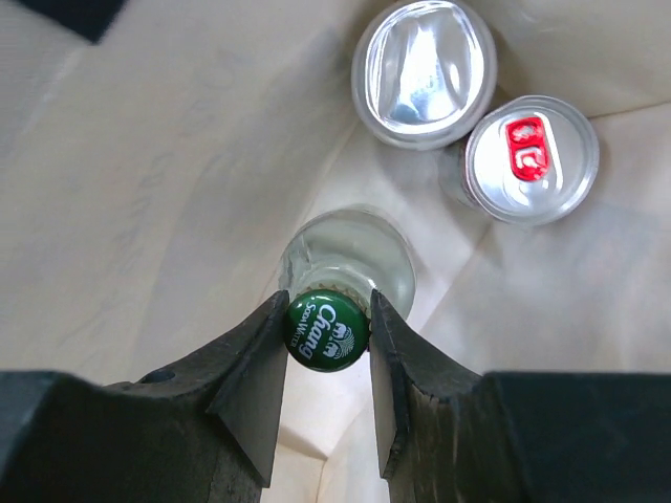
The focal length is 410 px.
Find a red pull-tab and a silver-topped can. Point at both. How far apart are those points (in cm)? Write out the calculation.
Red pull-tab: pixel (529, 161), depth ≈ 16.5 cm
Silver-topped can: pixel (425, 57), depth ≈ 15.0 cm
Difference in the image plane ≈ 5.7 cm
Depth difference = 16.5 - 15.0 = 1.5 cm
Straight-line distance = sqrt(difference in the image plane^2 + depth difference^2) = sqrt(5.7^2 + 1.5^2) = 5.9 cm
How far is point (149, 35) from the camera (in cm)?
9.0
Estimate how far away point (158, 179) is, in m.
0.136
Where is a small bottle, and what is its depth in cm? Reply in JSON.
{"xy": [348, 252], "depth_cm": 16.9}
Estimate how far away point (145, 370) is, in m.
0.192
